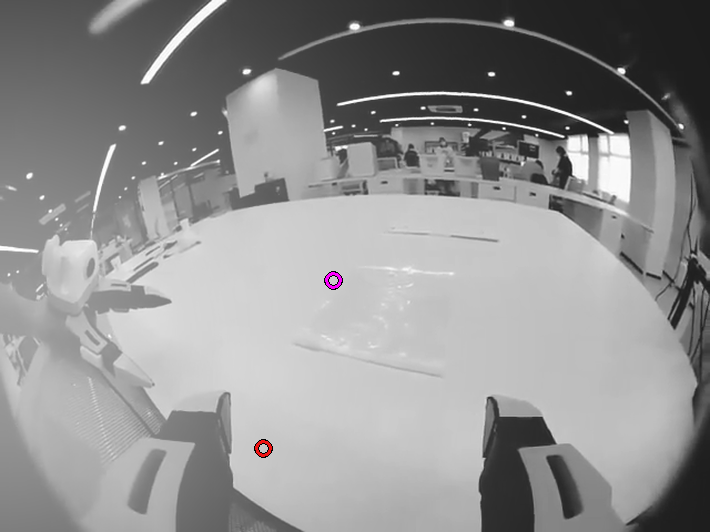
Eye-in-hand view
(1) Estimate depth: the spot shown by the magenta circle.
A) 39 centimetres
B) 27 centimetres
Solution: A)
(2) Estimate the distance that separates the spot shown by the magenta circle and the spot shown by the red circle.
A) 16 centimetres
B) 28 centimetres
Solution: B)
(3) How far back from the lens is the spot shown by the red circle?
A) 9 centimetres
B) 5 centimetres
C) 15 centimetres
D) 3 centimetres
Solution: C)
